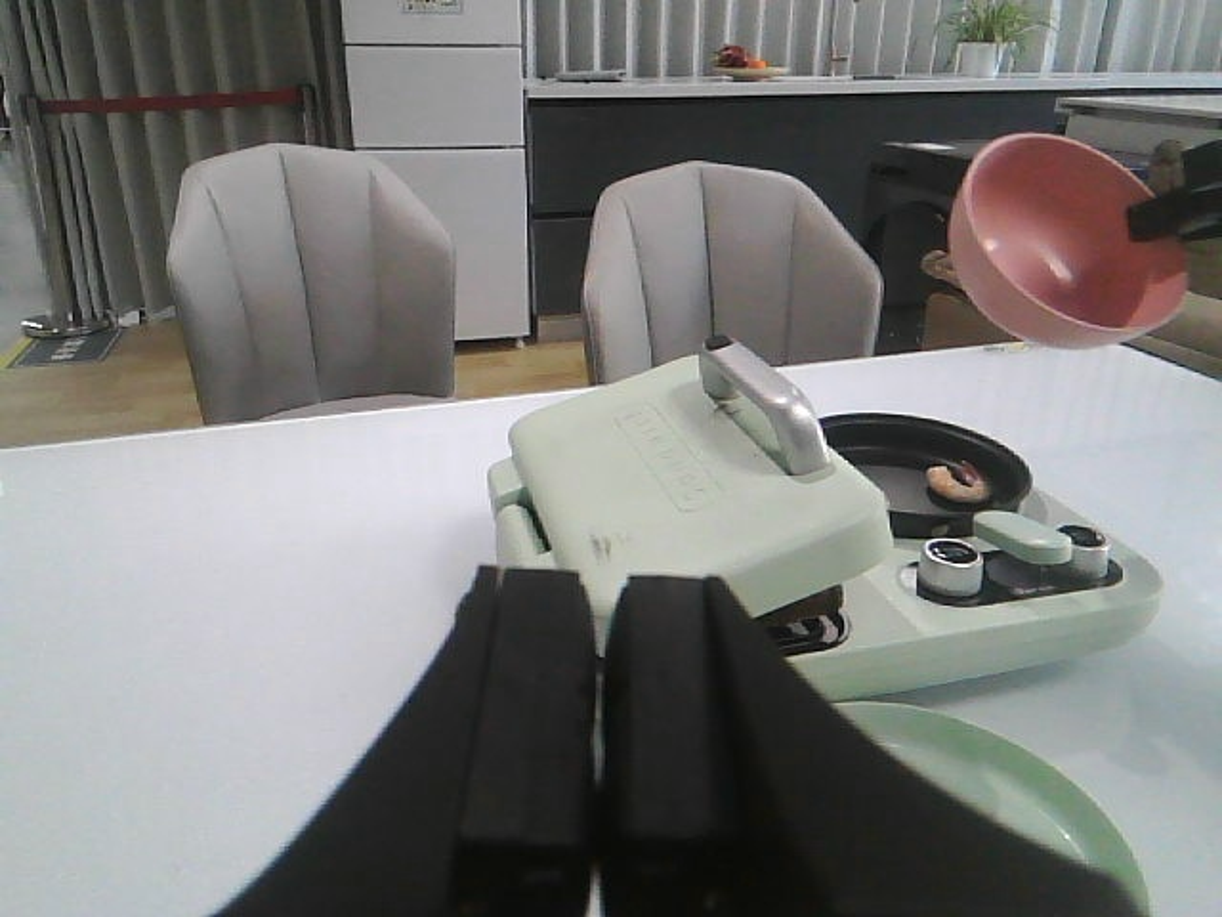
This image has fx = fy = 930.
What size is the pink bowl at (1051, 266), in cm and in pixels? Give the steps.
Actual size ≈ 12.4 cm
Edges: (949, 240), (1177, 240)
Size in pixels = 1177 - 949 = 228 px
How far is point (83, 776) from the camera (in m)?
0.479
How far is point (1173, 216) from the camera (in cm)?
51.8
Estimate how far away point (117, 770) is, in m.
0.482
